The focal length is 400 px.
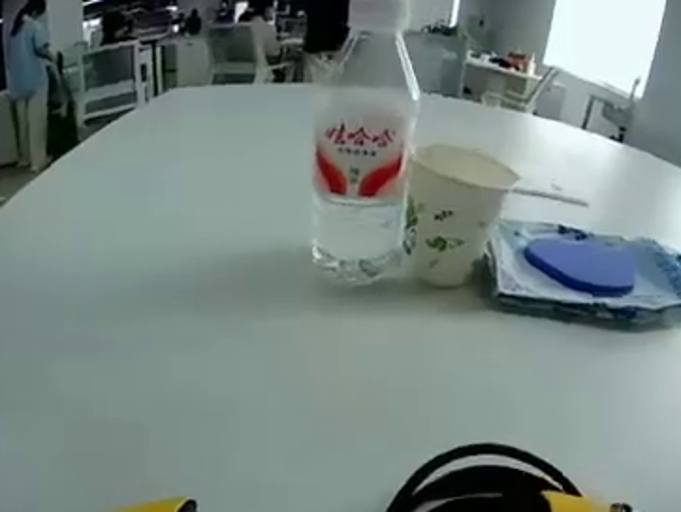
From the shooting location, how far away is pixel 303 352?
0.680 feet

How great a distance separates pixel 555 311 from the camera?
0.251 metres

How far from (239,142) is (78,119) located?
2.593 meters

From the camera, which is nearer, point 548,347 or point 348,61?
point 348,61

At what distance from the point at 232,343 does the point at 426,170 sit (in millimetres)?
146

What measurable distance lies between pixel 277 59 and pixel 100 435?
9.688 feet

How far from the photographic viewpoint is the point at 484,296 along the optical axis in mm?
259

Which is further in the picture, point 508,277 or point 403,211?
point 508,277

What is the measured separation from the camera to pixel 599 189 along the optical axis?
50.8 cm

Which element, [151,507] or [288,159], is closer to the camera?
[151,507]

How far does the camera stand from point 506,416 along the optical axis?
6.94 inches

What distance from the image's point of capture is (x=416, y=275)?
0.268 m

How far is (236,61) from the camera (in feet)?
8.008

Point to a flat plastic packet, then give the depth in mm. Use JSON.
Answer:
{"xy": [601, 275], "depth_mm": 269}

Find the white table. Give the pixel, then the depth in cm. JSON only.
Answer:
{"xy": [89, 369], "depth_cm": 18.5}

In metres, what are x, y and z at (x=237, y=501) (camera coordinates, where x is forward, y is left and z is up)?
(0.135, 0.044, -0.097)

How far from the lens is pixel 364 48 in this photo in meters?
0.184

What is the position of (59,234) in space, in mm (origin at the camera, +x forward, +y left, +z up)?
(306, 264, 33)

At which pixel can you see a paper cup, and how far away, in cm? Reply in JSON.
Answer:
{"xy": [452, 213], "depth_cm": 22.5}

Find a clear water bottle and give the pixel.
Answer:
(362, 162)

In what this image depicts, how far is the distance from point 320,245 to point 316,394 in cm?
9.8
